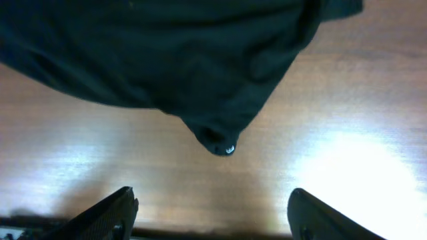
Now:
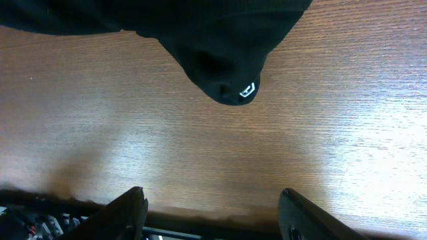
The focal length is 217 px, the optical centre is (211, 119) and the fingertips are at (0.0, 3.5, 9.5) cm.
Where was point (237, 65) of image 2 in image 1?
[226, 137]
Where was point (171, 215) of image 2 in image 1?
[170, 231]
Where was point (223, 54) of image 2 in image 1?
[216, 131]
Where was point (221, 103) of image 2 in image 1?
[214, 155]
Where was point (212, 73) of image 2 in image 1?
[212, 140]
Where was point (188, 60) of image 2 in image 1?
[198, 130]
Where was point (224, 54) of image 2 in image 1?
[217, 131]
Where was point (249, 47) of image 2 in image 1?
[230, 128]
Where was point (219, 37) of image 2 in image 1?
[215, 123]
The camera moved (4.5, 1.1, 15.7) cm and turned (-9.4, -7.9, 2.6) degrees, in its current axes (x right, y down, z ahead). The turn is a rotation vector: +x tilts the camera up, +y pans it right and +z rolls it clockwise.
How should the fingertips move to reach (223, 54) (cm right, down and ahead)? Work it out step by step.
Match in image 1: (216, 131)
Lens distortion: small
With the camera's turn undone = (216, 131) rotated by (9.4, 7.9, -2.6) degrees = (246, 94)
Parallax in y = 94 - 54 = 40 px
Pixels from centre = 94 - 119 = -25 px
Depth = (focal length * move down - pixels from centre * move ahead) / parallax = (217 * 1.1 - (-25) * 15.7) / 40 = (238.7 - (-392.5)) / 40 = 631.2 / 40 = 15.8 cm
Right of the camera = (x - centre x) * depth / focal length = (223 - 211) * 15.8 / 217 = 0.9 cm
Down from the camera = (y - centre y) * depth / focal length = (54 - 119) * 15.8 / 217 = -4.7 cm
From the fingertips = (right, down, depth) - fingertips = (0.9, -4.7, 15.8) - (0.0, 3.5, 9.5) = (0.9, -8.2, 6.3) cm
Is that point where the fingertips would close? no
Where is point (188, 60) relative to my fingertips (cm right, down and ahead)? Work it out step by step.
Match in image 1: (198, 130)
Lens distortion: small
With the camera's turn undone = (198, 130) rotated by (9.4, 7.9, -2.6) degrees = (228, 94)
Parallax in x = 228 - 188 = 40 px
Pixels from centre = 228 - 211 = 17 px
Depth = (focal length * move right - pixels from centre * move ahead) / parallax = (217 * 4.5 - 17 * 15.7) / 40 = (976.5 - 266.9) / 40 = 709.6 / 40 = 17.7 cm
Right of the camera = (x - centre x) * depth / focal length = (188 - 211) * 17.7 / 217 = -1.9 cm
Down from the camera = (y - centre y) * depth / focal length = (60 - 119) * 17.7 / 217 = -4.8 cm
From the fingertips = (right, down, depth) - fingertips = (-1.9, -4.8, 17.7) - (0.0, 3.5, 9.5) = (-1.9, -8.3, 8.2) cm
Is that point where the fingertips would close? no
